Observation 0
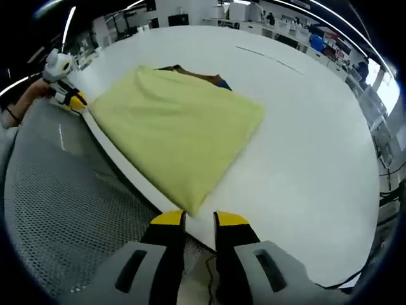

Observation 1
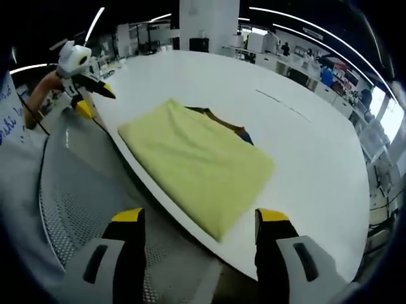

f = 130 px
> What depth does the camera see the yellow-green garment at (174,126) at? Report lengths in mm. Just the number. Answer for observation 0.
194
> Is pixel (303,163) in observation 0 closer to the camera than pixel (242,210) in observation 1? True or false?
true
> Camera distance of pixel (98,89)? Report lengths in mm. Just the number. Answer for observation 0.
308
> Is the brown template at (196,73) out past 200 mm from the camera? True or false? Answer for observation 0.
true
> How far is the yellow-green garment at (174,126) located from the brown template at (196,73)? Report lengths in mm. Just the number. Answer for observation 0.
184
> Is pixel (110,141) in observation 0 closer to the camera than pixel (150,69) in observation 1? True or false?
true
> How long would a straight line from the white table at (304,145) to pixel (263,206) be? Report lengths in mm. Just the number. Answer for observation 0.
132
